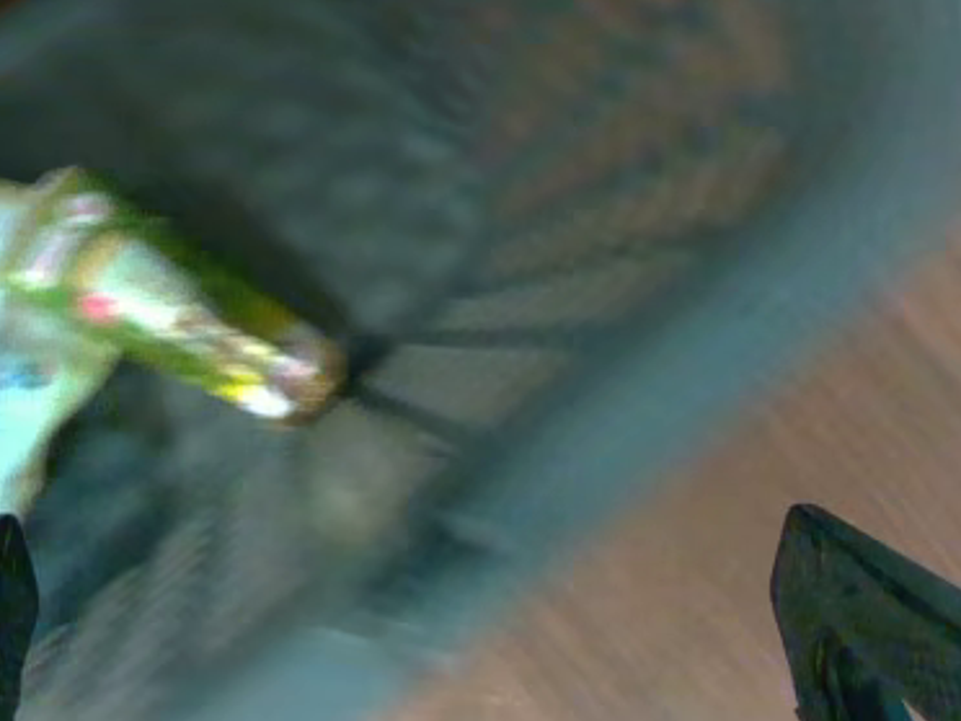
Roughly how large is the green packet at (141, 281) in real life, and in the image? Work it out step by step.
Actual size ≈ 14.1 cm
Opposite edges: (22, 220), (337, 381)
Size in the image = √((337 - 22)² + (381 - 220)²) = 354 px
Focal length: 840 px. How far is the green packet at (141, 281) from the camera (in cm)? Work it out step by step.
Distance = focal length · actual size / size in the image = 840 · 14.1 / 354 = 33.5 cm
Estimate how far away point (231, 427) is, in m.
0.365
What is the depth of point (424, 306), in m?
0.383
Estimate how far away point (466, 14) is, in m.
0.320
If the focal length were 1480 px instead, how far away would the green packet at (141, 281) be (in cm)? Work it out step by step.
Distance = focal length · actual size / size in the image = 1480 · 14.1 / 354 = 58.9 cm
